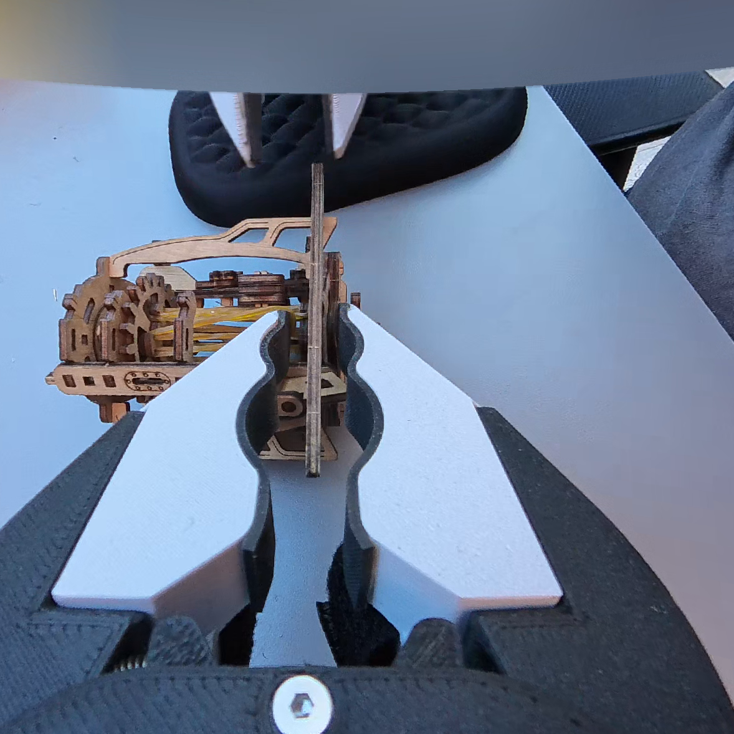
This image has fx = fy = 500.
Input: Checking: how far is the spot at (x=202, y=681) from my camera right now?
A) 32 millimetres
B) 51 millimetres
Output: B)
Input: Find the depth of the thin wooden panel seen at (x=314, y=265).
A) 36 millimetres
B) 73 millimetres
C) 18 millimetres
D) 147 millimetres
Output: D)
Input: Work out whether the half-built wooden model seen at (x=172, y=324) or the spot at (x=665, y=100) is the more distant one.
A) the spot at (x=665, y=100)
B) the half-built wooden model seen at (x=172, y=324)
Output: A)
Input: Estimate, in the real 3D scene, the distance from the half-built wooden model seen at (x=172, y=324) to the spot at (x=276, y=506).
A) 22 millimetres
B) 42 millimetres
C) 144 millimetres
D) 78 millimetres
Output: D)
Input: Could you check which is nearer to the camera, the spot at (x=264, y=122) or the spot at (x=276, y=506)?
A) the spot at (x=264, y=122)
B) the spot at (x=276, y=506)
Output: B)
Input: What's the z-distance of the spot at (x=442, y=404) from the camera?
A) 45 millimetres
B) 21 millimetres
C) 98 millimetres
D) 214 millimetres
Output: C)
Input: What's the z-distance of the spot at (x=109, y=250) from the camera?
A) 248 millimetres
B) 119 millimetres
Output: A)
